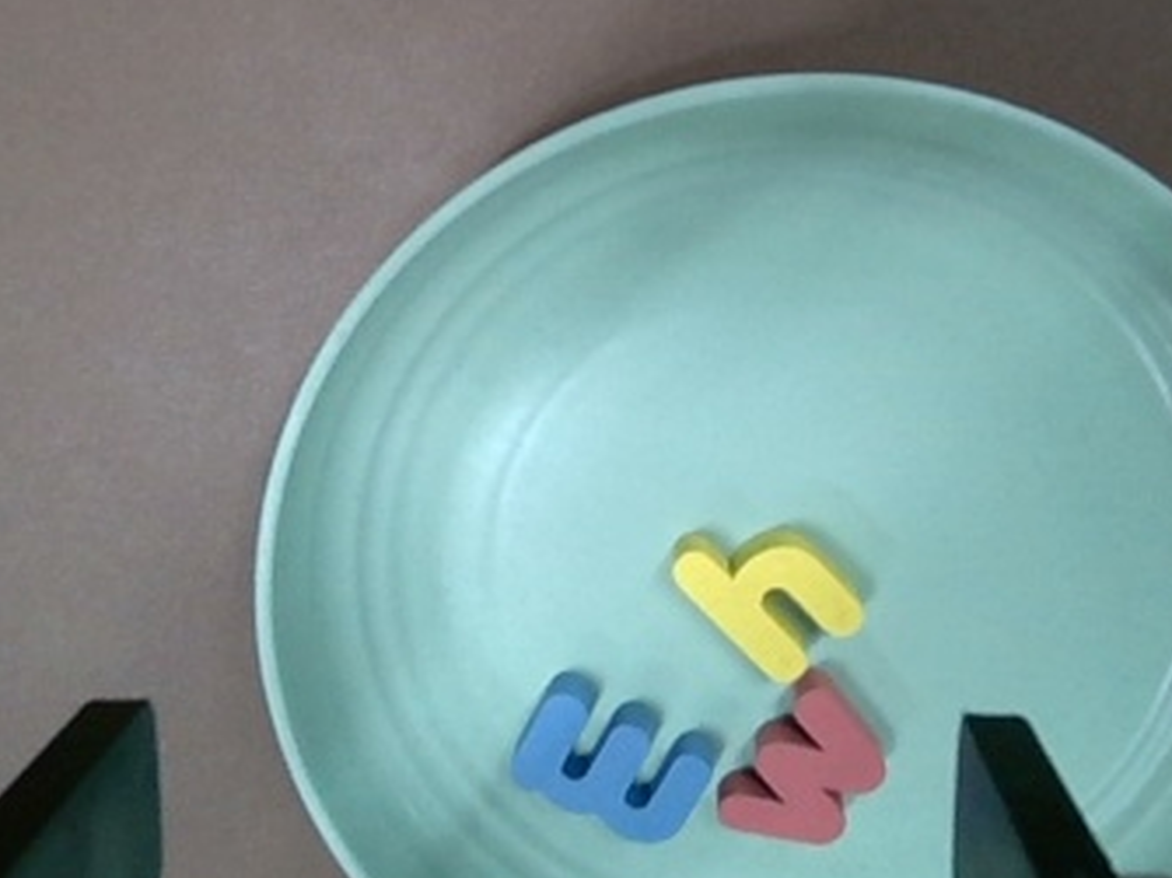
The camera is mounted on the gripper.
[request] the depth at the green plate? Roughly is fine.
[reply] 25 cm
[request] Longest visible extent of the red letter? Roughly is fine.
[reply] 3 cm
